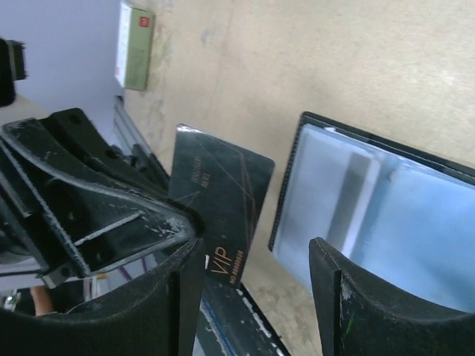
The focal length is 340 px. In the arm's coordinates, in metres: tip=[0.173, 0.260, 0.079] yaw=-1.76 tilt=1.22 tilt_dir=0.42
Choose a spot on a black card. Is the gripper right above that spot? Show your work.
Black card: at (220, 178)
Where the gripper would land: (347, 236)
Gap right in the image ~ -0.028 m
Gap up in the image ~ 0.030 m
Image right, in the arm's axes = (cos(yaw), sin(yaw)) = (cos(-1.76), sin(-1.76)) = (-0.188, -0.982)
Image up, in the arm's axes = (-sin(yaw), cos(yaw)) = (0.982, -0.188)
Move = gap right * image right + gap up * image up = -0.028 * (-0.188, -0.982) + 0.030 * (0.982, -0.188) = (0.035, 0.022) m
Goal = tip + move = (0.173, 0.260) + (0.035, 0.022) = (0.208, 0.282) m
Length of the move = sqrt(0.035**2 + 0.022**2) = 0.041 m
Lined up (within 0.02 m)? 0.041 >= 0.02, so no
